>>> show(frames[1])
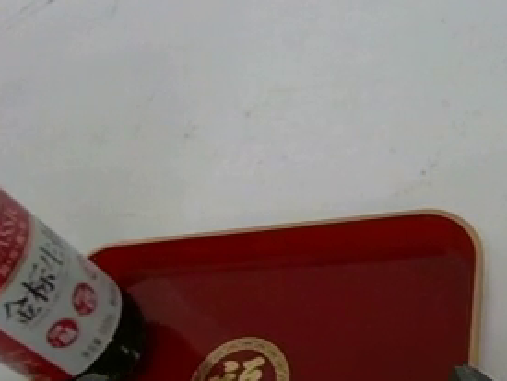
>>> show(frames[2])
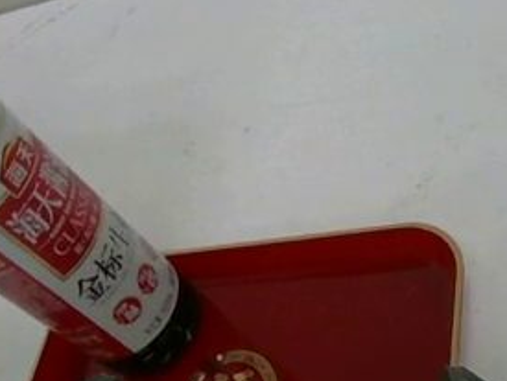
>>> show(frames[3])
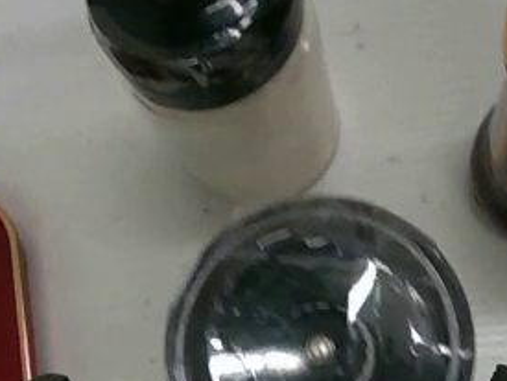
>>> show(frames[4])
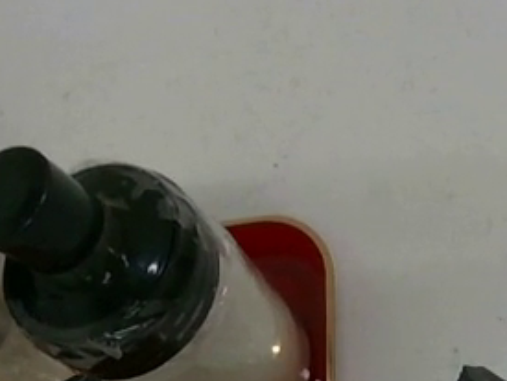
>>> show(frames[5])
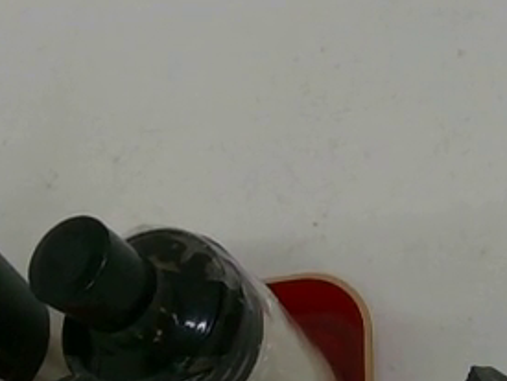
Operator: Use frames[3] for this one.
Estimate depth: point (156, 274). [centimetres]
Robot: About 29.1 cm.
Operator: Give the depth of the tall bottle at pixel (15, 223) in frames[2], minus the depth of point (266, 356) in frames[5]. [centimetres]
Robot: 8.3 cm.
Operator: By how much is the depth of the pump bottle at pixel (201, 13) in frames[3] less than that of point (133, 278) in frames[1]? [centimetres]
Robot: 22.7 cm.
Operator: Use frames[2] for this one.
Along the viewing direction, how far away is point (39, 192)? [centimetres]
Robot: About 30.2 cm.
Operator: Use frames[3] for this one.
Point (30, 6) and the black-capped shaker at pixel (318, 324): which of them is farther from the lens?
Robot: Point (30, 6).
